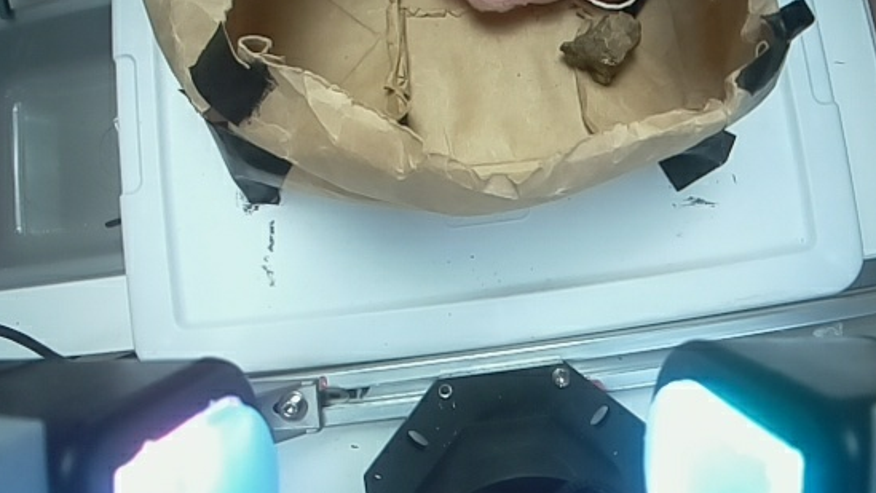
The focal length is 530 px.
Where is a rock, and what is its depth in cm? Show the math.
Pixel: (602, 47)
Edge pixels: (582, 69), (621, 12)
Span in the image = sqrt((621 - 582)^2 + (69 - 12)^2) = 69 px
True span ≈ 3.4 cm
Depth = focal length * true span / span in the image = 530 * 3.4 / 69 = 26.1 cm
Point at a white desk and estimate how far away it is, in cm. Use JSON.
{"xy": [482, 270], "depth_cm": 28.4}
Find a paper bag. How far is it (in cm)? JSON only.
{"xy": [436, 157], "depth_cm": 15.7}
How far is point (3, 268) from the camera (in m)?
0.335
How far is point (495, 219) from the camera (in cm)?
28.6
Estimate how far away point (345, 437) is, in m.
0.287
